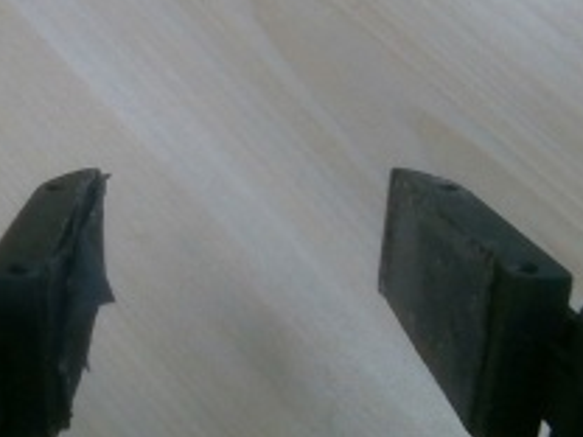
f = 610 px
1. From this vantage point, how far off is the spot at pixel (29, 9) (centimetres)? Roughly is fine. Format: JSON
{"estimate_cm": 17}
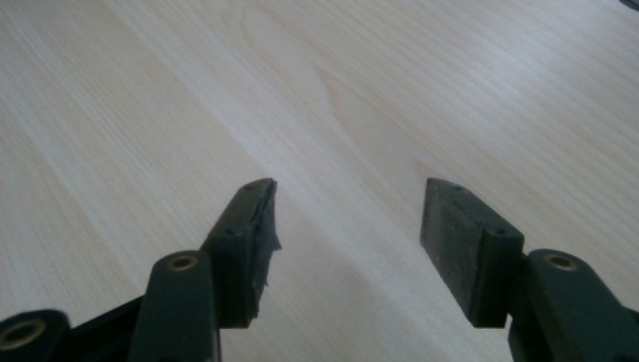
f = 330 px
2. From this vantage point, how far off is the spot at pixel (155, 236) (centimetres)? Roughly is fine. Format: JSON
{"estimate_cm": 16}
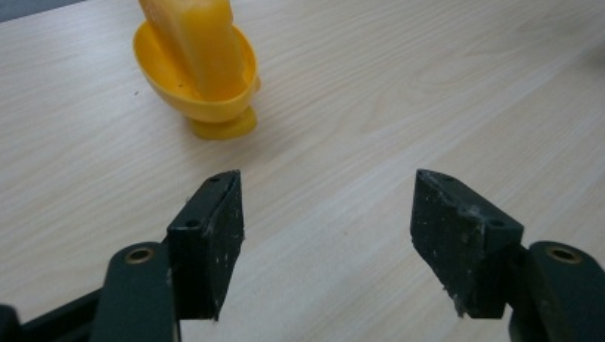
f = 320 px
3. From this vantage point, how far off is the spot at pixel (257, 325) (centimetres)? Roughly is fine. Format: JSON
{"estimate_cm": 17}
